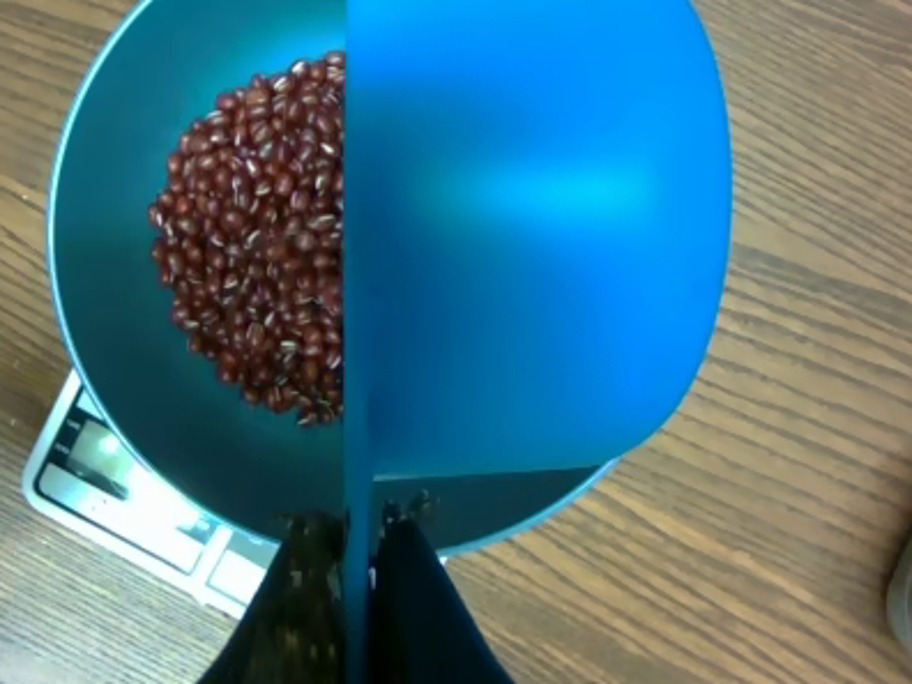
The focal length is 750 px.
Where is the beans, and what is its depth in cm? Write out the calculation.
Position in the image: (249, 233)
Edge pixels: (244, 398), (247, 83)
Span in pixels = sqrt((247 - 244)^2 + (398 - 83)^2) = 315 px
True span ≈ 9.8 cm
Distance = focal length * true span / span in pixels = 750 * 9.8 / 315 = 23.3 cm
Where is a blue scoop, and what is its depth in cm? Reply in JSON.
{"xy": [533, 190], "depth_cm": 8.6}
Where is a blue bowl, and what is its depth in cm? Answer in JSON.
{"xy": [107, 213], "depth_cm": 20.6}
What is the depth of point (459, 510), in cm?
19.6
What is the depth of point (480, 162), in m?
0.086
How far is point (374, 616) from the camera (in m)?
0.073
